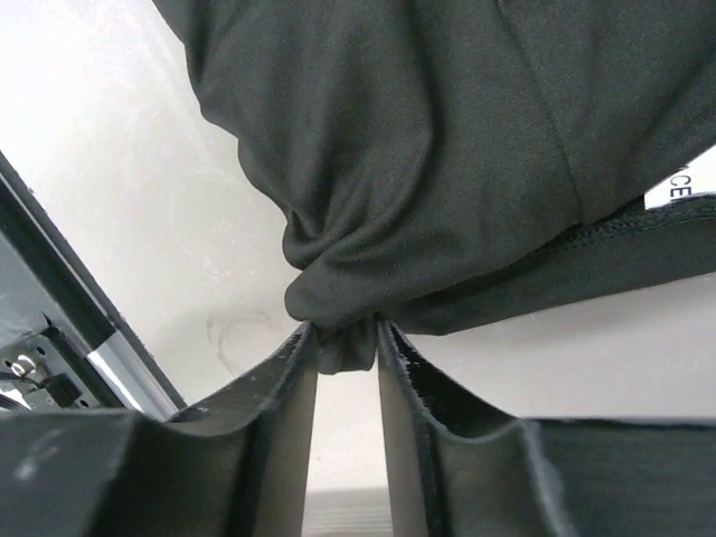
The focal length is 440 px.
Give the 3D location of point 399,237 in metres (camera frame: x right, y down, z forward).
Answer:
(0.013, -0.011, 0.137)

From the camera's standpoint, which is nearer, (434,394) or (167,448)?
(167,448)

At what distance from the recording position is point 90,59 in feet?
0.542

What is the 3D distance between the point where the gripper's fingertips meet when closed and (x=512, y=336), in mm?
62

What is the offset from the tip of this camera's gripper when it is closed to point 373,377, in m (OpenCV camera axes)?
(0.010, 0.026, 0.042)

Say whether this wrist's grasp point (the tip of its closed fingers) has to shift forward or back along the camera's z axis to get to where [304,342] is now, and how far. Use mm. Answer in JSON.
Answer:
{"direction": "back", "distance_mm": 28}

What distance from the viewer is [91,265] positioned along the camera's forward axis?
22.1 cm

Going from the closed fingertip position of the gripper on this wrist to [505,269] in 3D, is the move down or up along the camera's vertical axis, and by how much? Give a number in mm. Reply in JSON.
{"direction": "up", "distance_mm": 21}

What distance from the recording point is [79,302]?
9.87 inches

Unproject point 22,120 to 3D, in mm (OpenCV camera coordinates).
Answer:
(-148, -67, 191)

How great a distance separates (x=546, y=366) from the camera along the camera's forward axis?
0.161m

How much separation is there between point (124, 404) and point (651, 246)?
0.940 feet

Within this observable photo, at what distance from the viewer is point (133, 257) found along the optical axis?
208 mm

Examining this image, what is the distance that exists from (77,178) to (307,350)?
0.500 feet

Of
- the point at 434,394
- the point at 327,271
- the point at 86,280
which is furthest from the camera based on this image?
the point at 86,280

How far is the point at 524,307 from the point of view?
0.148 meters

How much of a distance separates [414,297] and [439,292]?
0.44 inches

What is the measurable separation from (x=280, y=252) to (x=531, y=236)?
0.096m

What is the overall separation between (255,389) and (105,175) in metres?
0.151

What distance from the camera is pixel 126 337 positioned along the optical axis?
268mm

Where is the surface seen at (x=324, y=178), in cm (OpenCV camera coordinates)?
(-1.1, -3.1, 14.3)

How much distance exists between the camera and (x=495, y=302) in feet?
0.492

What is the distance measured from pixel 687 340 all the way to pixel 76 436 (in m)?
0.167

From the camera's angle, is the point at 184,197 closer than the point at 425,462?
No

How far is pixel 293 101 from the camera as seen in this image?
138 mm

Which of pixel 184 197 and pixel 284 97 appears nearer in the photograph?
pixel 284 97

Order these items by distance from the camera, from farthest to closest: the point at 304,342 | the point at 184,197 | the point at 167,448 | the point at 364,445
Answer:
the point at 364,445 > the point at 184,197 > the point at 304,342 > the point at 167,448
